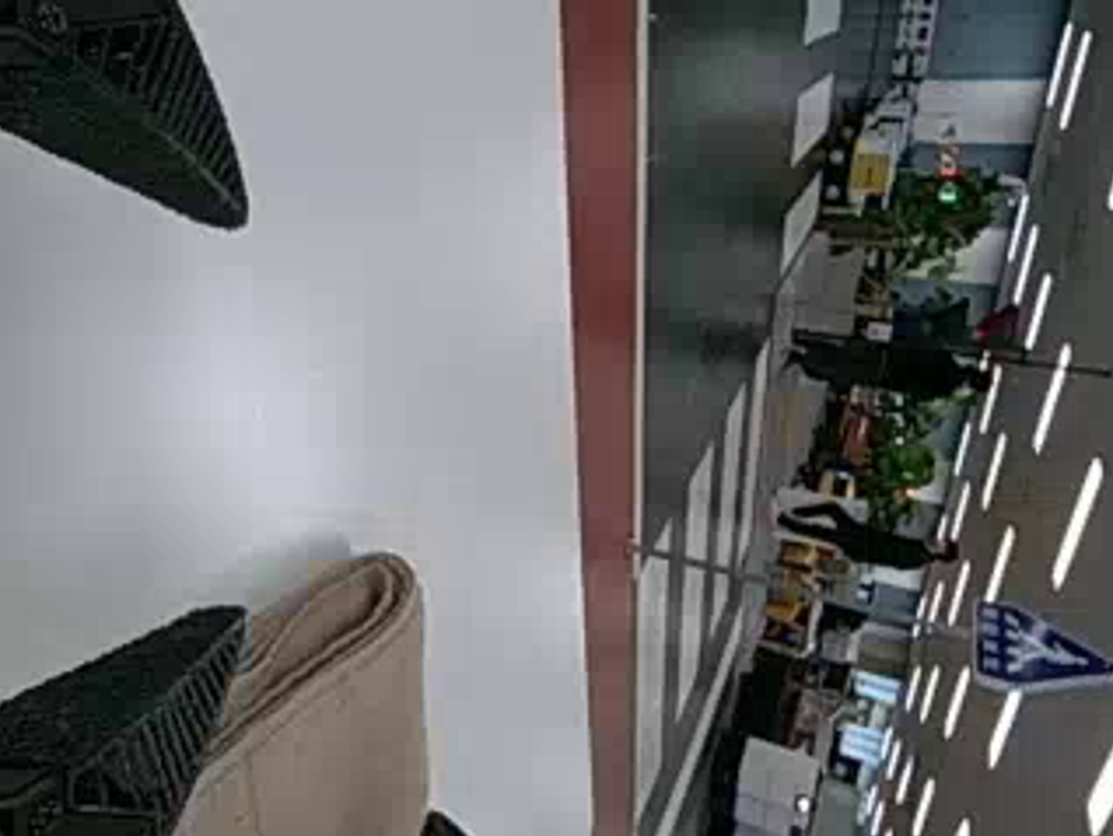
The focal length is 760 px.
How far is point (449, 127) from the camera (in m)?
0.399
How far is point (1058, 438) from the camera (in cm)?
708.7
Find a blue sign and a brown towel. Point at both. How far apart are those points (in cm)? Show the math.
Blue sign: at (1034, 659), depth ≈ 291.1 cm
Brown towel: at (316, 764), depth ≈ 34.9 cm
Gap across the image ≈ 214.5 cm
Depth gap = 291.1 - 34.9 = 256.2 cm
Total distance = √(gap across the image² + depth gap²) = √(214.5² + 256.2²) = 334.1 cm
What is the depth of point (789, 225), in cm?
641.7
